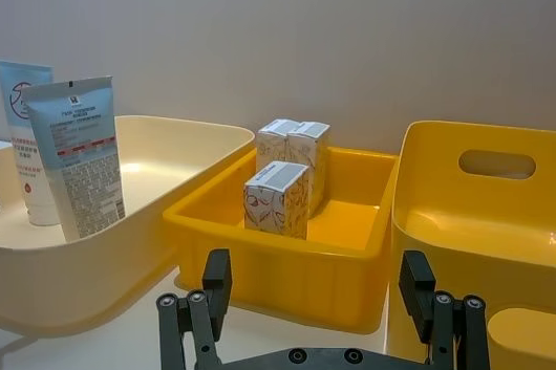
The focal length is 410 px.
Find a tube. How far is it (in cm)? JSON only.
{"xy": [71, 114], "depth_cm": 32.3}
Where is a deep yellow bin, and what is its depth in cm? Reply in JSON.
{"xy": [514, 211], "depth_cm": 47.5}
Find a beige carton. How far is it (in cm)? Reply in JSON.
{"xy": [276, 193], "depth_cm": 31.5}
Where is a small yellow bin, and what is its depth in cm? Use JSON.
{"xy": [325, 280], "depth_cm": 30.9}
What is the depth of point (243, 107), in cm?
56.6
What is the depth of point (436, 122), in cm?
47.2
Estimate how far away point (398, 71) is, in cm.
47.8
